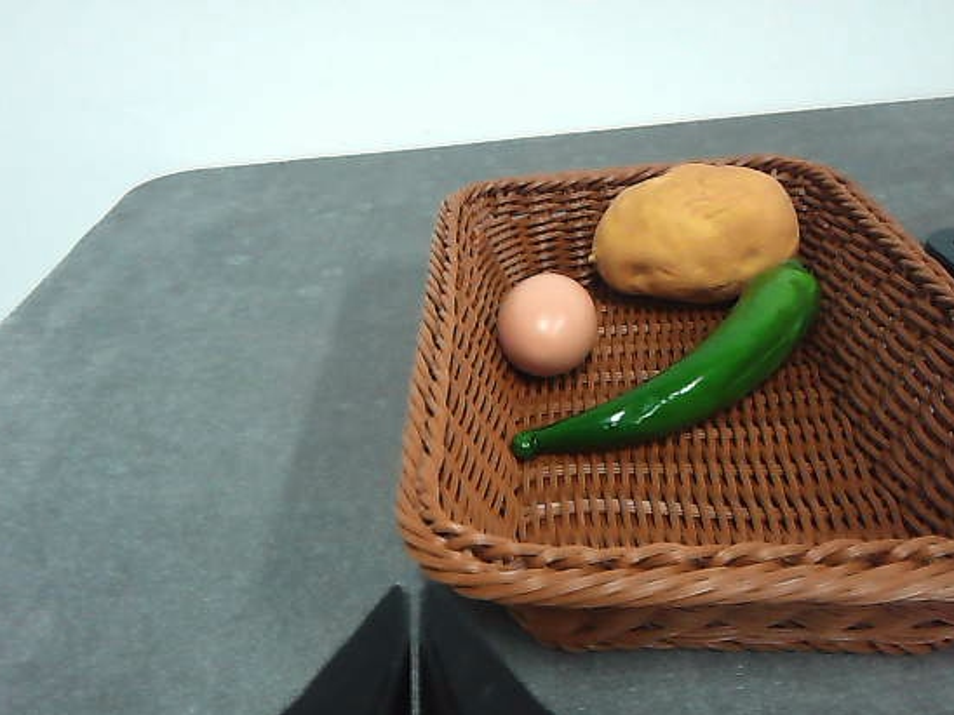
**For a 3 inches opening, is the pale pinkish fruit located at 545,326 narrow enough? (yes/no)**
yes

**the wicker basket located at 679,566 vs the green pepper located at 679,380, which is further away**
the green pepper

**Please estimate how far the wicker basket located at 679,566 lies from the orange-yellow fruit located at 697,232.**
8.2 inches

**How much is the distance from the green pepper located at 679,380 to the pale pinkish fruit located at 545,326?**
2.3 inches

